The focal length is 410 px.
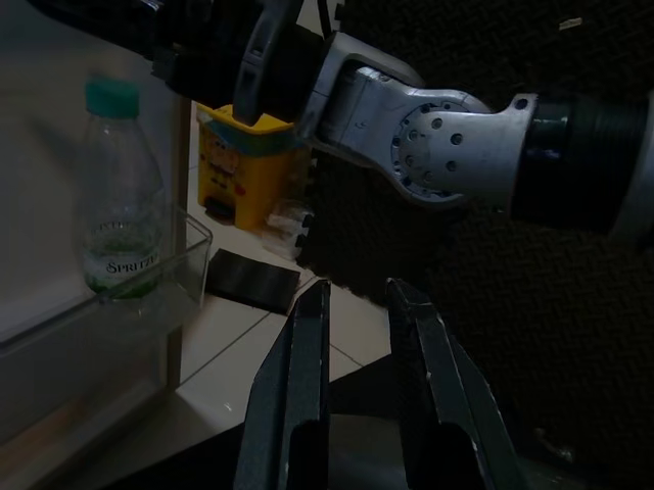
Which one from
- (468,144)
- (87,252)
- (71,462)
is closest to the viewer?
(468,144)

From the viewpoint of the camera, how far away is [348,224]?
0.943m

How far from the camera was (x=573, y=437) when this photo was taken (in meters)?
0.767

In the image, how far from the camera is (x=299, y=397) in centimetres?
7.0

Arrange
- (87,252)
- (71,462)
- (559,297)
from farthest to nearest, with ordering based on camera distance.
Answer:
(559,297) > (71,462) > (87,252)

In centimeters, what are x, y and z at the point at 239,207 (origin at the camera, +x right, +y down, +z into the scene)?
(-21.7, -8.9, 101.7)

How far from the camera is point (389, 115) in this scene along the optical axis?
21.0 centimetres

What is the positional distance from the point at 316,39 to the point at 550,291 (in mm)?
697

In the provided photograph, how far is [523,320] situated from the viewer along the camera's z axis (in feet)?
2.521

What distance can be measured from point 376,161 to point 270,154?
2.527 ft

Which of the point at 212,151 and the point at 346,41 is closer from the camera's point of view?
the point at 346,41

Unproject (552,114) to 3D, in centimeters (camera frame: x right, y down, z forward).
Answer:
(9.8, -5.6, 17.6)

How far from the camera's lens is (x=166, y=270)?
345mm

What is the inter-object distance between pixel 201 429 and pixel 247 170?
0.565 metres

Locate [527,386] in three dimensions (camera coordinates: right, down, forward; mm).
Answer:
(389, 277, 785)

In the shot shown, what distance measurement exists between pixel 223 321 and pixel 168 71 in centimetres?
69.3

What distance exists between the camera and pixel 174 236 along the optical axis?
0.374 meters

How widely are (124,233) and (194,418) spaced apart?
45.3 centimetres

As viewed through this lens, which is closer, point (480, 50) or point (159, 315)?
point (159, 315)

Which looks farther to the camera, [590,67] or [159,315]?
[590,67]

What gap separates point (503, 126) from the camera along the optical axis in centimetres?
18.5

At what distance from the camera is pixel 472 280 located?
80.2cm

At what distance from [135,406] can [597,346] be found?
2.527ft
